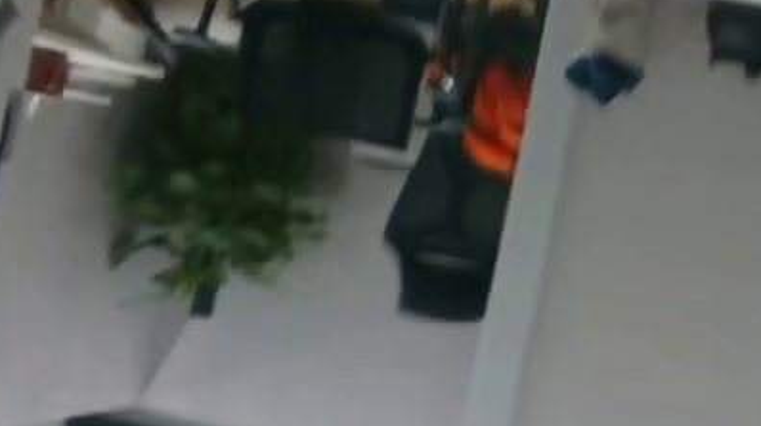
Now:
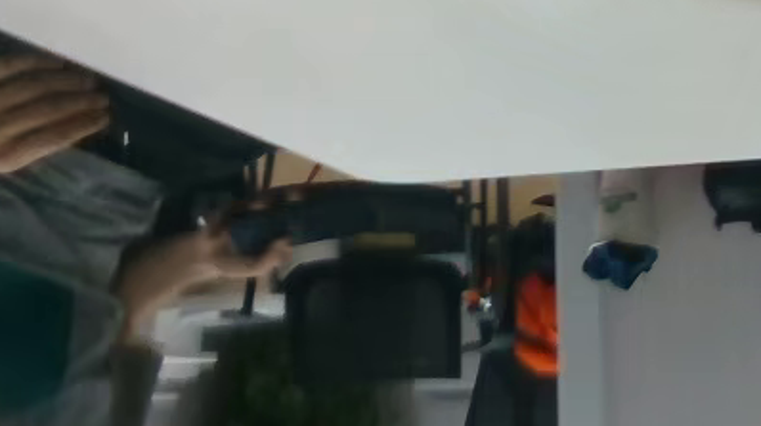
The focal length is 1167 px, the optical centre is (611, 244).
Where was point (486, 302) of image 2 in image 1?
[449, 81]
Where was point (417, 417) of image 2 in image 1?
[349, 178]
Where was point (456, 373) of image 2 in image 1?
[402, 144]
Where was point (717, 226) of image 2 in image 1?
[710, 62]
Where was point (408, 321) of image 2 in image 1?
[364, 81]
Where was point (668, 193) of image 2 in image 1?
[666, 18]
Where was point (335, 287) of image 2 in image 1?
[293, 29]
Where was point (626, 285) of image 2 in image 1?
[606, 99]
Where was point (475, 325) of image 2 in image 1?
[430, 102]
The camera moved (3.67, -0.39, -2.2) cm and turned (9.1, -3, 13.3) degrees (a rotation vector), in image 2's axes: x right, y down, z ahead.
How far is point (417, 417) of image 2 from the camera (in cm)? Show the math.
In image 1: (349, 178)
Lens distortion: small
Corrected for the turn = (349, 178) rotated by (-9.1, 3, -13.3) degrees = (424, 417)
Shift in x = 424 − 417 = 7 px, too small to triangulate
Estimated depth ≈ 607.7 cm
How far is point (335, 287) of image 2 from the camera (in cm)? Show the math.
In image 1: (293, 29)
Lens distortion: small
Corrected for the turn = (293, 29) rotated by (-9.1, 3, -13.3) degrees = (342, 286)
Shift in x = 342 − 335 = 7 px, too small to triangulate
Estimated depth ≈ 306.1 cm
